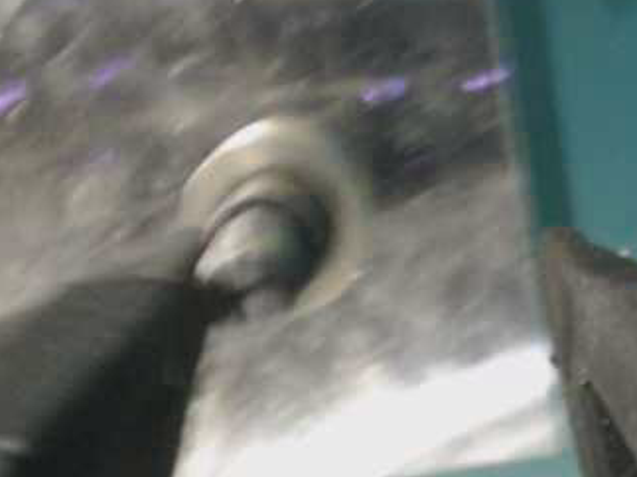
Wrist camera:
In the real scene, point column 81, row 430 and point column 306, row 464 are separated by 10.2 cm, point to point.
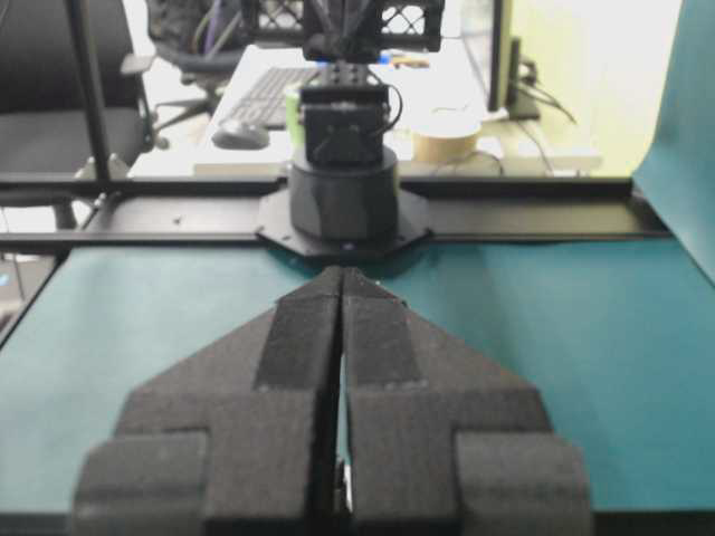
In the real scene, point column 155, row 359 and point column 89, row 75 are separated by 39.2 cm, point to point.
